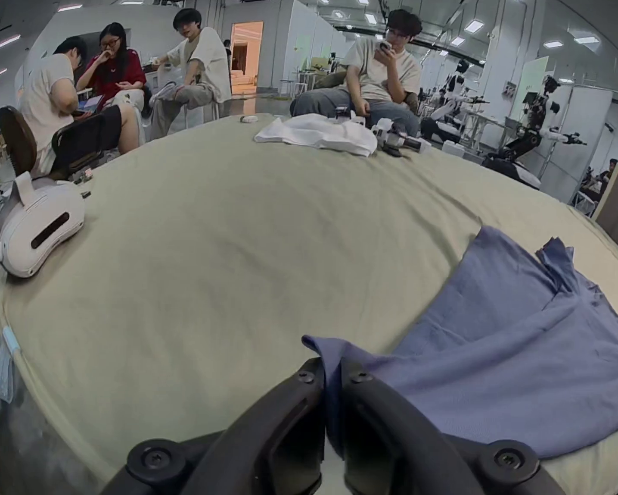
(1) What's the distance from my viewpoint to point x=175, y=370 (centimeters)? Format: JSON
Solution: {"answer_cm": 16.0}
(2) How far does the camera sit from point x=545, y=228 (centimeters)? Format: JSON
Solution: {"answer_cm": 46.0}
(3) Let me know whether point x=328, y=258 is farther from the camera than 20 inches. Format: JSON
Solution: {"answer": false}
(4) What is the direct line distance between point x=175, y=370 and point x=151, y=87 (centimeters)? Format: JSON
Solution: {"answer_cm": 247.2}
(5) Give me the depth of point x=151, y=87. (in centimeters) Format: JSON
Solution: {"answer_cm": 159.5}
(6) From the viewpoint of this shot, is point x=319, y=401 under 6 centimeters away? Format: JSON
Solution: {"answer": false}
